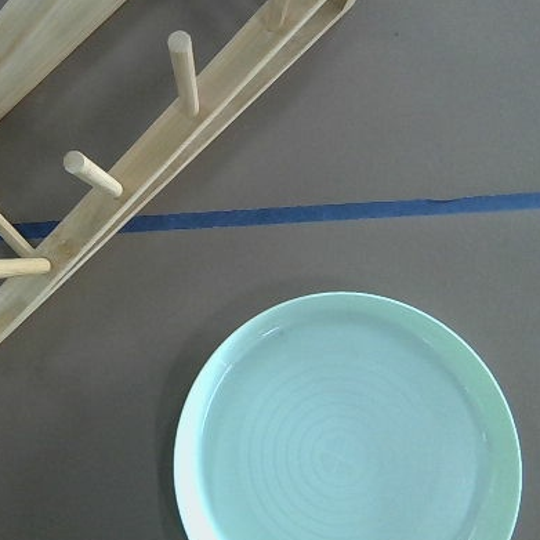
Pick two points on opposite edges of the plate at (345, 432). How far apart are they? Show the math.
Physical size ≈ 18.2 cm
Edge pixels: (178, 426), (514, 426)
Size in the image = 514 - 178 = 336 px
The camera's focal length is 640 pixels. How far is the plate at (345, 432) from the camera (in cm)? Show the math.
Distance = focal length × physical size / size in the image = 640 × 18.2 / 336 = 34.7 cm
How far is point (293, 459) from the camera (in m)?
0.361
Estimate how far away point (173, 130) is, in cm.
32.6
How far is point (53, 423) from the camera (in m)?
0.371
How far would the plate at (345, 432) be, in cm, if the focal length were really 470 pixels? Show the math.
Distance = focal length × physical size / size in the image = 470 × 18.2 / 336 = 25.5 cm
